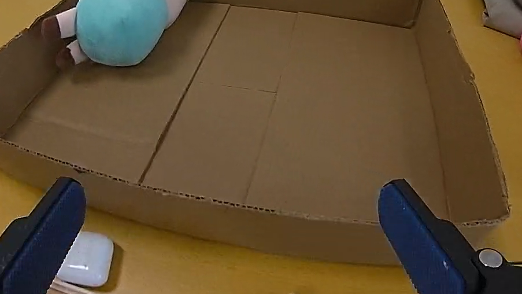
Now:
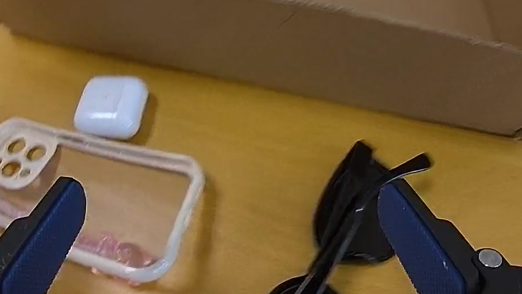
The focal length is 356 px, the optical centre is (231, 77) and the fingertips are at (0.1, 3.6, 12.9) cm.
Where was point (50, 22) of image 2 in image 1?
[21, 171]
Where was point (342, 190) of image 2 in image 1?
out of view
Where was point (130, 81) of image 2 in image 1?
[98, 239]
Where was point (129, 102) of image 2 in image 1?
[98, 258]
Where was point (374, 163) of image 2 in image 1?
out of view
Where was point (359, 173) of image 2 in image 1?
out of view
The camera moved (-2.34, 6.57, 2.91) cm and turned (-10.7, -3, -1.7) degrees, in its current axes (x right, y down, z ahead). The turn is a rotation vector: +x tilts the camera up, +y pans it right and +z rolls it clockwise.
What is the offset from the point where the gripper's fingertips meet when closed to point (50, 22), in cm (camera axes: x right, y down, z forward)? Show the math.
Same point in image 1: (21, 171)
Lens distortion: too large to triangulate
Depth by eye: about 23.3 cm
Right of the camera: about -13.1 cm
Down from the camera: about -4.0 cm
From the fingertips = (right, down, depth) - fingertips = (-13.1, -4.0, 23.3) - (0.1, 3.6, 12.9) = (-13.2, -7.6, 10.4) cm
Would closing now pinch that exact spot? no
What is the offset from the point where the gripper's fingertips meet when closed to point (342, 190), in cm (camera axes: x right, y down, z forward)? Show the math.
Same point in image 1: out of view, so can't triangulate
Depth by eye: about 16.4 cm
Right of the camera: about 5.5 cm
Down from the camera: about 5.6 cm
From the fingertips = (right, down, depth) - fingertips = (5.5, 5.6, 16.4) - (0.1, 3.6, 12.9) = (5.4, 2.0, 3.5) cm
Would closing now pinch that exact spot? no
